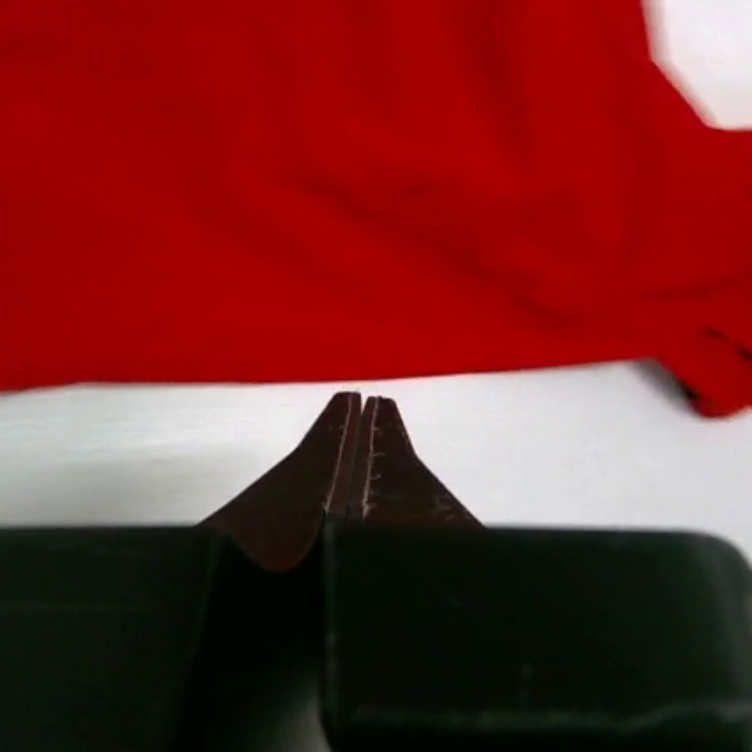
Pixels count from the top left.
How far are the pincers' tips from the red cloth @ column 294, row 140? roughly 4.7 inches
